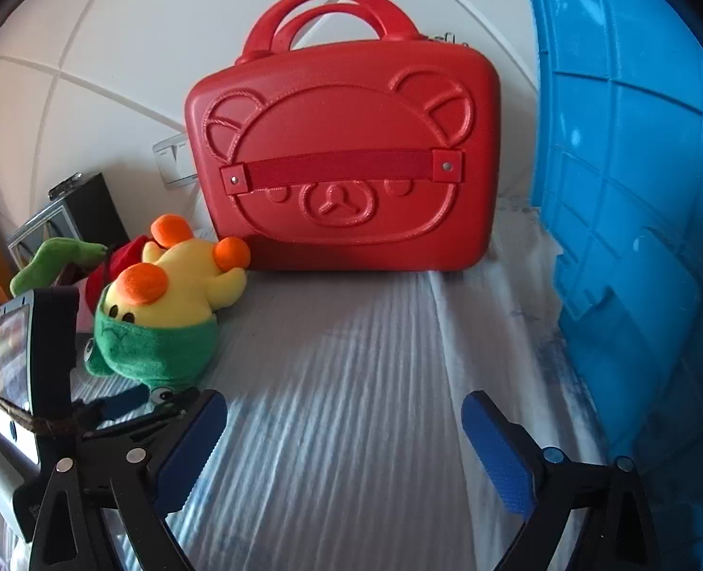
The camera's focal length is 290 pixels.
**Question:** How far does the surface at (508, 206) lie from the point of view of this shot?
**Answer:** It's about 422 mm away.

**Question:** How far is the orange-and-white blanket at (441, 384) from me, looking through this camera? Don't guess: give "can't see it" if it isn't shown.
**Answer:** can't see it

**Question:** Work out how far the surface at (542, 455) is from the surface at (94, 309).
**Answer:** They're about 399 mm apart.

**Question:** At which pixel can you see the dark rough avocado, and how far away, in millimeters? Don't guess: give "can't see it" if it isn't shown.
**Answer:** can't see it

